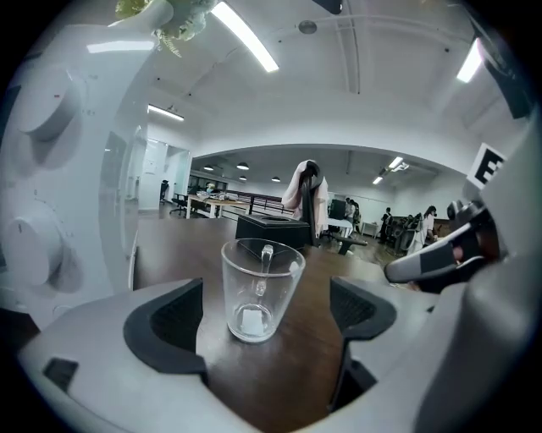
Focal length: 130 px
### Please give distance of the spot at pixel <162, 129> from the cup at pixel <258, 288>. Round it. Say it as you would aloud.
Five hundred forty-one centimetres

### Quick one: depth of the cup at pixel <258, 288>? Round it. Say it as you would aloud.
Nine centimetres

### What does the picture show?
A fisheye view from a gripper shows a clear cup on a dark brown table beside a white appliance with knobs, with people and desks in a large room behind.

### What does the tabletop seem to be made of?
Dark wood or wood-look material

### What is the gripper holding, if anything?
Nothing; its jaws are open

